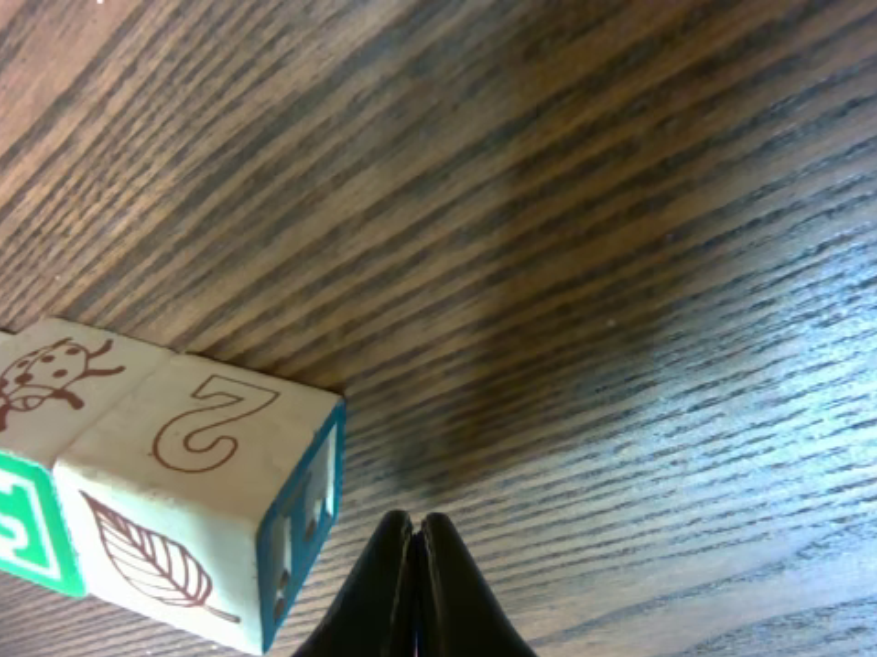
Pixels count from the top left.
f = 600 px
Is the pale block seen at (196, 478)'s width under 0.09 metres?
Yes.

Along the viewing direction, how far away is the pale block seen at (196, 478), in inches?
3.1 inches.

